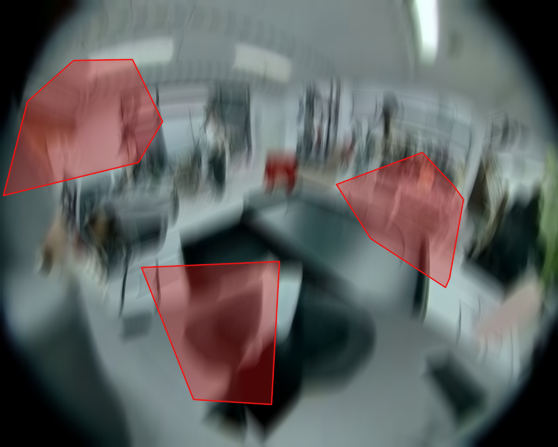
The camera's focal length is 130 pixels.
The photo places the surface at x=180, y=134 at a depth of two hundred sixty-five centimetres.
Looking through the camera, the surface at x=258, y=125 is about three hundred forty-two centimetres away.
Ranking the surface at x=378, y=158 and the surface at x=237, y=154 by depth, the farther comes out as the surface at x=237, y=154.
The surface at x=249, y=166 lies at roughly three hundred eighty-one centimetres from the camera.
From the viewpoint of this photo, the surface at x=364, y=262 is eleven centimetres away.
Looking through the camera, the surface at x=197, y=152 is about two hundred fifty-five centimetres away.
